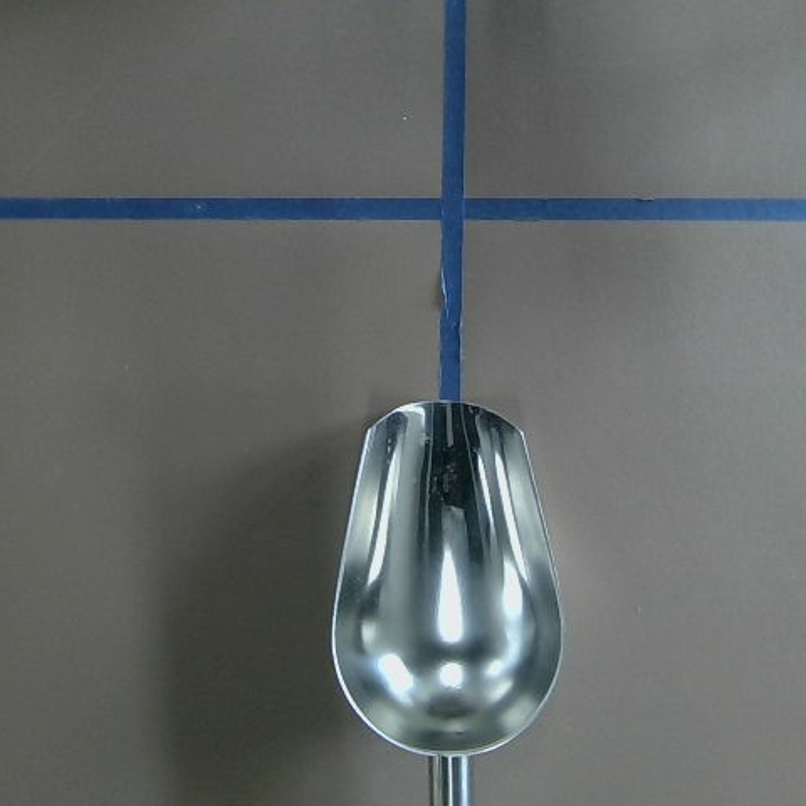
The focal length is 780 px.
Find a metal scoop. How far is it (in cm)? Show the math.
Position in the image: (447, 612)
Edge pixels: (336, 603), (558, 603)
Size in the image = 558 - 336 = 222 px
Real size ~ 9.4 cm
Depth = focal length * real size / size in the image = 780 * 9.4 / 222 = 33.0 cm
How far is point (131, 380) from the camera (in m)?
0.365
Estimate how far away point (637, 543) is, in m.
0.361
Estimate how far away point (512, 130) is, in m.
0.358
